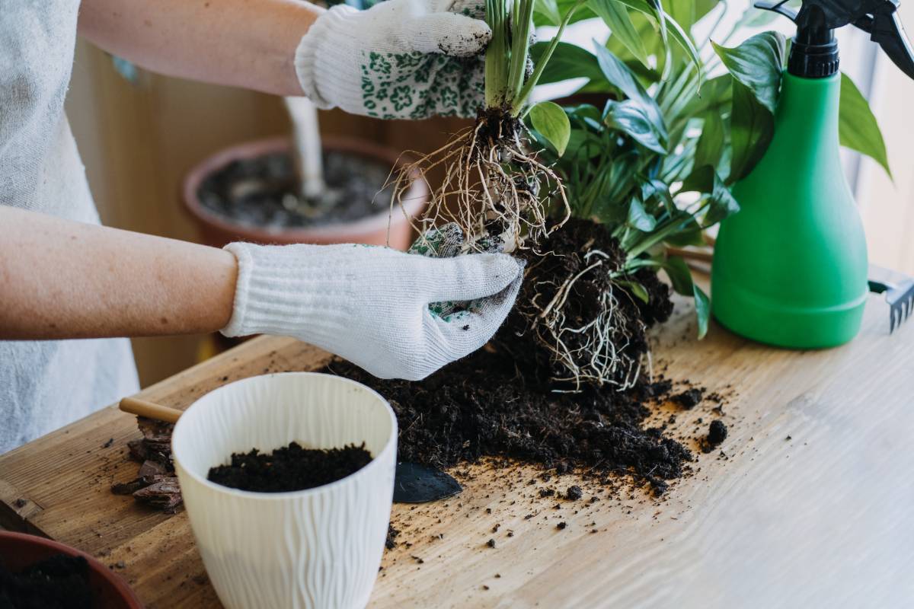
The distance separating the white knit glove at (373, 303) and the spot at pixel (631, 405) is roughly 238 mm.
From the lens, the pile of dark soil at (527, 422) is about 907 mm away.
The pile of dark soil at (527, 422) lies at a distance from the terracotta pot at (306, 234) of about 641 mm.
Looking through the camera, the terracotta pot at (306, 234) is about 1484 mm away.
From the lens, the metal trowel is about 853 mm away.
The metal trowel at (422, 484) and the spot at pixel (90, 513) sit about 218 mm from each other.
